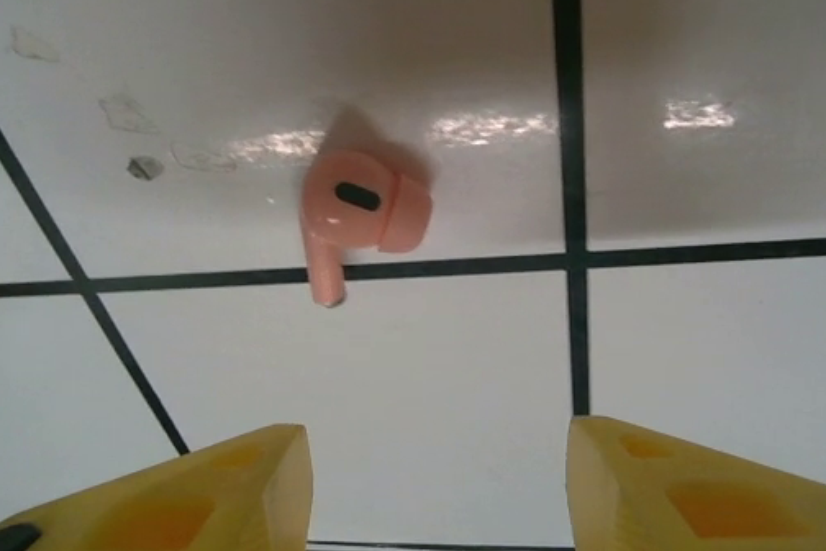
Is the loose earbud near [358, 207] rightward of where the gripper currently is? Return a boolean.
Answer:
False
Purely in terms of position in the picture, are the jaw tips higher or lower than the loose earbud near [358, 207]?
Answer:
Lower.
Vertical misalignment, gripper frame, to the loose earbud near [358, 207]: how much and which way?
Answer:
Up 3 cm.
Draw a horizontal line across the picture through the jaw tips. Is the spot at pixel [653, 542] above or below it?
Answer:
Below.
